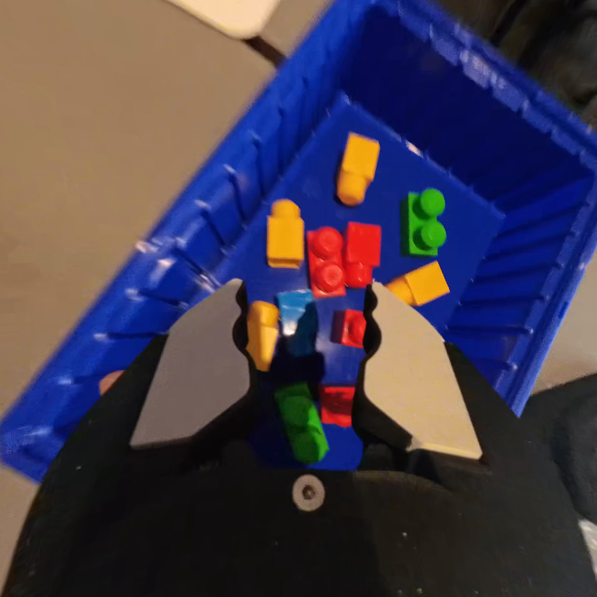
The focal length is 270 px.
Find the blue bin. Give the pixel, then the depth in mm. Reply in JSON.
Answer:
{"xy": [205, 235], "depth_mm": 208}

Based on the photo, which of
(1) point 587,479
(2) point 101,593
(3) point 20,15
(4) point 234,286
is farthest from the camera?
(3) point 20,15

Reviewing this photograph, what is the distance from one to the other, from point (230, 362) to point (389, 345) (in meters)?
0.051

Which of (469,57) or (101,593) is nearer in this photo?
(101,593)

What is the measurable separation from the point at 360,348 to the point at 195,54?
0.353 m

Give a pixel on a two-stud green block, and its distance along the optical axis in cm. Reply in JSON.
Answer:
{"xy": [423, 222], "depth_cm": 28.1}

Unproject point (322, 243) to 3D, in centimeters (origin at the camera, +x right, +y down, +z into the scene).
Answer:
(2.2, -4.9, 24.6)

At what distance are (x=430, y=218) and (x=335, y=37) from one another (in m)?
0.174

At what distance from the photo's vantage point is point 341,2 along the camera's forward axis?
0.207 m

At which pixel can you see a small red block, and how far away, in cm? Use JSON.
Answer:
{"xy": [349, 327], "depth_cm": 23.8}

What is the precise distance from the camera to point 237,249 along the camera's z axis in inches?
10.92

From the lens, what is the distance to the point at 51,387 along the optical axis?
0.160 m

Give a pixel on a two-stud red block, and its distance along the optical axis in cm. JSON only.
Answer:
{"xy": [325, 261], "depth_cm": 26.1}

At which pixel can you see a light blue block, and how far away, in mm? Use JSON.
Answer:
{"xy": [295, 312], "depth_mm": 243}

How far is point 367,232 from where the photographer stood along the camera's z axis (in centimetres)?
25.9

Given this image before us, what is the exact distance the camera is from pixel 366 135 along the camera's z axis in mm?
308

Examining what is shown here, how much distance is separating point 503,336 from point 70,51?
48.4 centimetres

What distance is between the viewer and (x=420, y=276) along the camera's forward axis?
0.859 ft

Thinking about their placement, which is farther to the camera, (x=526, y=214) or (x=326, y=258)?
(x=526, y=214)

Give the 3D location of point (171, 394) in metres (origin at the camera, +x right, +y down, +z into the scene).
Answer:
(-0.033, 0.025, 0.072)

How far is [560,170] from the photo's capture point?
248 millimetres

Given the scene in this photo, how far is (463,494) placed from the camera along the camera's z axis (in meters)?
0.053
